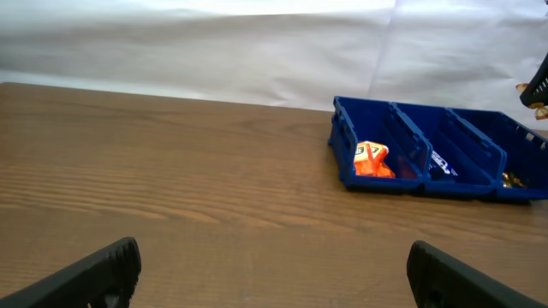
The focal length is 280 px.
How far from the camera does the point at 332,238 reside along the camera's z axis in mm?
314

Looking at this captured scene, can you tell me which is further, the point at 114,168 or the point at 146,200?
the point at 114,168

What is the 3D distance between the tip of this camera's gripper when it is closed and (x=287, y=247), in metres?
0.213

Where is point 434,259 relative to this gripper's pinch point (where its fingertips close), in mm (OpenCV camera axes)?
(47, -6, -19)

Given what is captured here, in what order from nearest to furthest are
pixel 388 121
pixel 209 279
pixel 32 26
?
pixel 209 279, pixel 388 121, pixel 32 26

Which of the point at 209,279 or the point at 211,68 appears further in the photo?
the point at 211,68

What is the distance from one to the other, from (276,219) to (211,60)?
377 millimetres

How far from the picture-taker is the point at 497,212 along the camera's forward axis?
0.376 metres

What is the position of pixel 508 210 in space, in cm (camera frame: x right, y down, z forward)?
(33.5, 7.7, 38.4)

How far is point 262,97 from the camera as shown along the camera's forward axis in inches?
23.73

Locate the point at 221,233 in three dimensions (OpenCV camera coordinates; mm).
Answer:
(-51, 87, 306)

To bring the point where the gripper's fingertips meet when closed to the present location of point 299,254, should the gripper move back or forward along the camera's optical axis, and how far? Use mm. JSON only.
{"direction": "forward", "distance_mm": 196}

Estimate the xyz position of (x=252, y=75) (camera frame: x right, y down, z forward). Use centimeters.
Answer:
(-3.3, -16.5, 57.8)

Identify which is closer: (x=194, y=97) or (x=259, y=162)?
(x=259, y=162)

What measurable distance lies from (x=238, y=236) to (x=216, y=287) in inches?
2.45

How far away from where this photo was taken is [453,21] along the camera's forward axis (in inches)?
19.94

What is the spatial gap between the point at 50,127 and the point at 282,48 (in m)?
0.433

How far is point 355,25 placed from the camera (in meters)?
0.515

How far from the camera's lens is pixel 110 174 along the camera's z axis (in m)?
0.374

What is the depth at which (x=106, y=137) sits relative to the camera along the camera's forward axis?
45.1 centimetres

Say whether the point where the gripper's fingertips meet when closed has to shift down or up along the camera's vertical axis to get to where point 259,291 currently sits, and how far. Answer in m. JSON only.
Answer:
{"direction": "down", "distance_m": 0.090}

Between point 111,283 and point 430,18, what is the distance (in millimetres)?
615

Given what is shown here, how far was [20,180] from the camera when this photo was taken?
13.68 inches

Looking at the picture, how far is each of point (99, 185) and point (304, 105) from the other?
0.418 m

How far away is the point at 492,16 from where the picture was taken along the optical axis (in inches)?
19.73

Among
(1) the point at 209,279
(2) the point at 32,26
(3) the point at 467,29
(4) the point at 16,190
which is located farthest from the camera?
(2) the point at 32,26

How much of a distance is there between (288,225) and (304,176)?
0.102m
